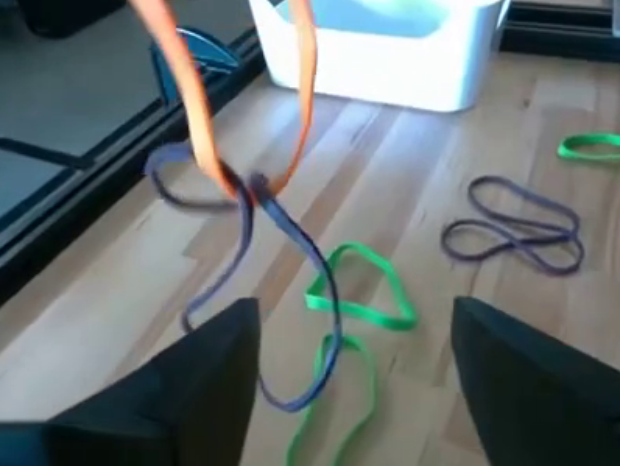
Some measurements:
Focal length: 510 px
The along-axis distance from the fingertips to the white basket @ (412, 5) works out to 16.4in.
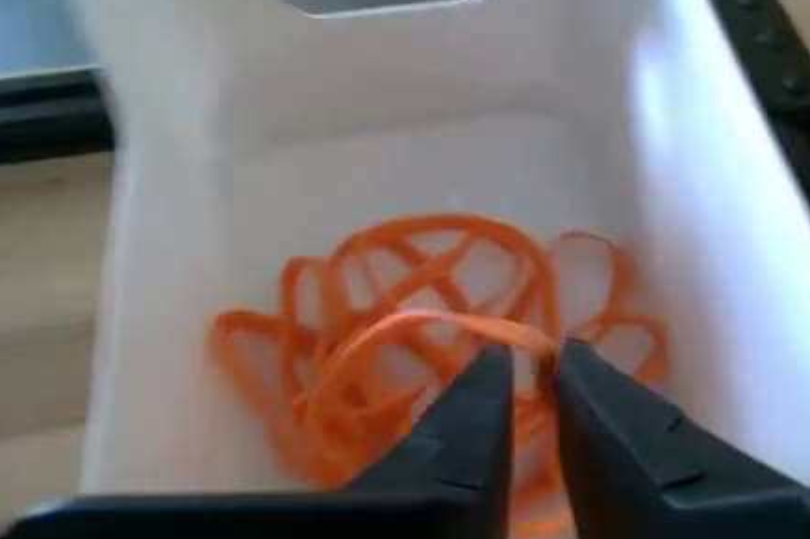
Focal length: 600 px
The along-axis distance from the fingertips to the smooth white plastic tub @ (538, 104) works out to 4.4in.
